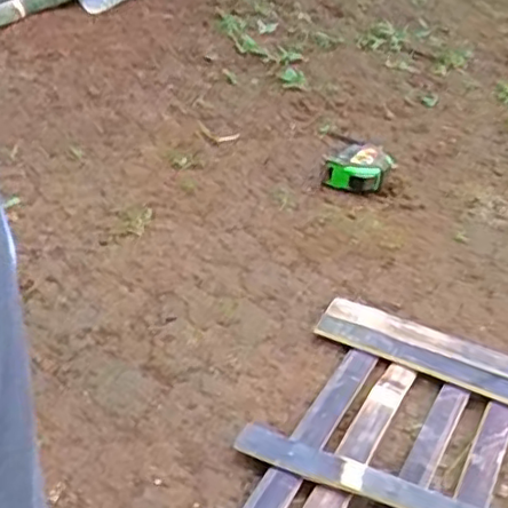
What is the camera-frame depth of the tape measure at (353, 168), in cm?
87.1
